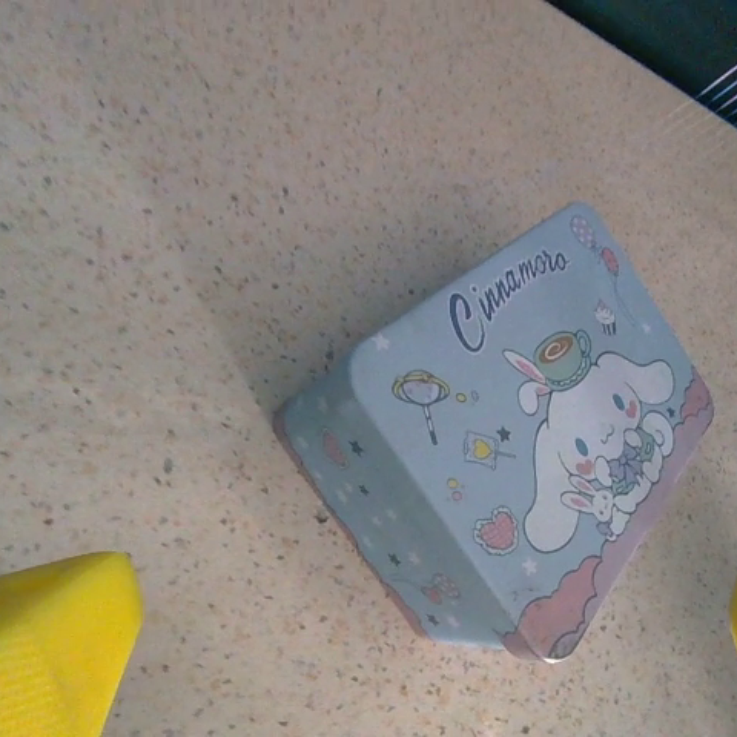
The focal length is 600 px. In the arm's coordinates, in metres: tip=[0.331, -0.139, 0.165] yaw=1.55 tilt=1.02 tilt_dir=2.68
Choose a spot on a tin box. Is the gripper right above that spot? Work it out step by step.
Tin box: at (502, 446)
Going straight down, the gripper lands at: (186, 606)
Gap right in the picture ≈ 0.082 m
Gap up in the picture ≈ 0.054 m
Picture right, in the arm's axes = (cos(yaw), sin(yaw)) = (cos(1.55), sin(1.55)) = (0.021, 1.000)
Picture up, in the arm's axes = (-sin(yaw), cos(yaw)) = (-1.000, 0.021)
Move = gap right × picture right + gap up × picture up = 0.082 × (0.021, 1.000) + 0.054 × (-1.000, 0.021) = (-0.052, 0.083) m
Target = tip + move = (0.331, -0.139) + (-0.052, 0.083) = (0.279, -0.056) m
Distance to move = √((-0.052)² + 0.083²) = 0.098 m
Lined up (within 0.02 m)? 0.098 ≥ 0.02, so no
